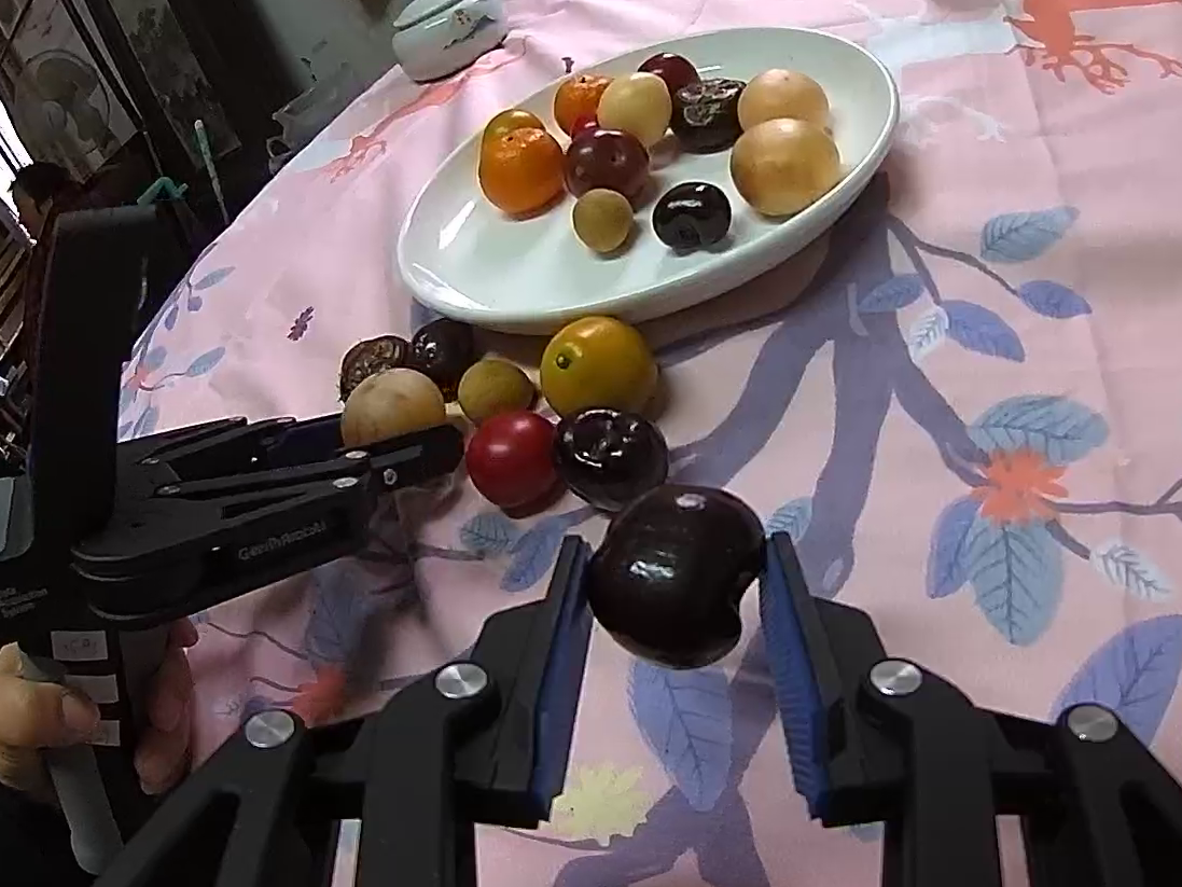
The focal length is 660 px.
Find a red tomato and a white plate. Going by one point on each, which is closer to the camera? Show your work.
Red tomato: pixel (506, 454), depth ≈ 20.2 cm
White plate: pixel (488, 268), depth ≈ 31.4 cm
Compare the depths: 20.2 < 31.4
Closer: red tomato
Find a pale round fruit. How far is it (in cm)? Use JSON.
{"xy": [782, 162], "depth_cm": 24.9}
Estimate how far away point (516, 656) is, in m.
0.09
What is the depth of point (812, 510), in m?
0.18
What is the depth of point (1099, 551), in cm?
14.2
